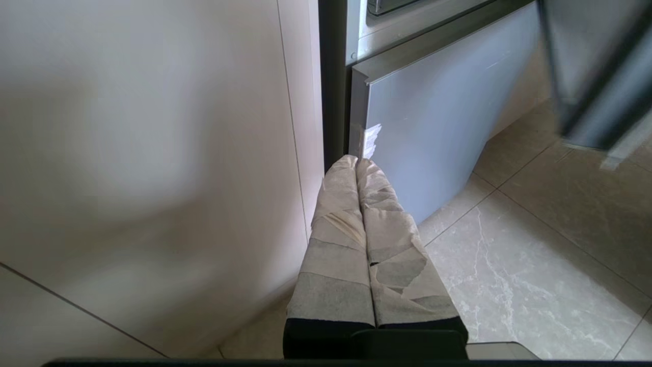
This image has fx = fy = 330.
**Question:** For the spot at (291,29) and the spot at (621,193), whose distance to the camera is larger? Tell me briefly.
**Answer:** The spot at (621,193) is deeper.

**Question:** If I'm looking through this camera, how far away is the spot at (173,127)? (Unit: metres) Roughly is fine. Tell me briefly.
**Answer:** Close to 0.45 metres.

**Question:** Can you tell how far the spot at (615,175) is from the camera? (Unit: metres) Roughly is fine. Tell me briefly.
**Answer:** Its depth is about 1.41 metres.

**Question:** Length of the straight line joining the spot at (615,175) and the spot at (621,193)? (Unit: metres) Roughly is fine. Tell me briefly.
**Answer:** About 0.10 metres, straight-line.

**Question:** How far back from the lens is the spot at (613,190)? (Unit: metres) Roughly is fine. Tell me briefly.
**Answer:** It's roughly 1.37 metres from the lens.

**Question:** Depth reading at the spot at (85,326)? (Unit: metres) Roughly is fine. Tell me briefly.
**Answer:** About 0.59 metres.

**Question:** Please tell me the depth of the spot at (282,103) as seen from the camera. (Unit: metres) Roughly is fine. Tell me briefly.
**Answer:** About 0.55 metres.

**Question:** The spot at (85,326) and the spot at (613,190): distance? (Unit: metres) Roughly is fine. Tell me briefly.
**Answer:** They're about 1.81 metres apart.

